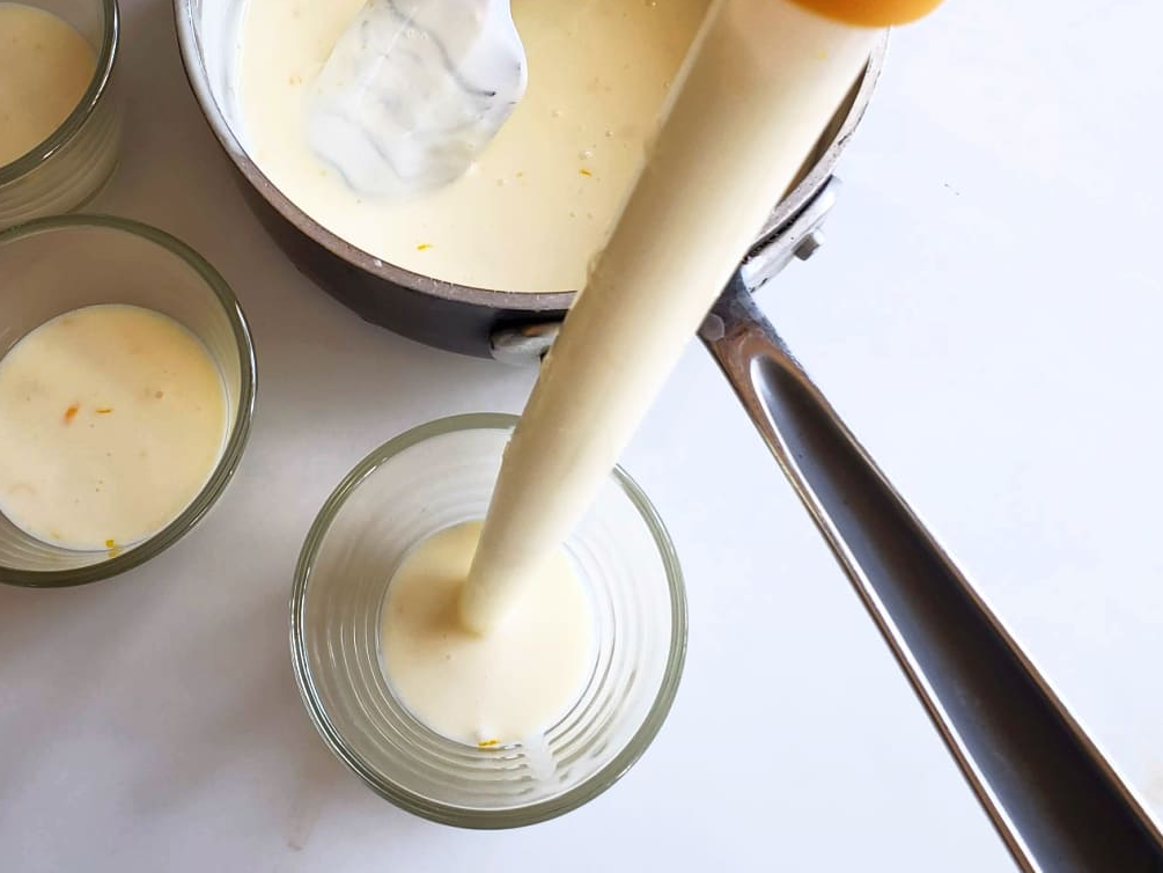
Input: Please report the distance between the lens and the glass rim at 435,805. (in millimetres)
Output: 369 millimetres
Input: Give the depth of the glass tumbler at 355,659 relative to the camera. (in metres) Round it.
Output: 0.40 metres
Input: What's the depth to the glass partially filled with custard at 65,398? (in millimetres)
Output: 417 millimetres
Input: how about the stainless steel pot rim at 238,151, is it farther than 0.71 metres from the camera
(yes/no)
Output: no
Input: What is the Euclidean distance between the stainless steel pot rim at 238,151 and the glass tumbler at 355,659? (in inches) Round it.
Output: 4 inches
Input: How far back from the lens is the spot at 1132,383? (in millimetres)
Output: 436 millimetres
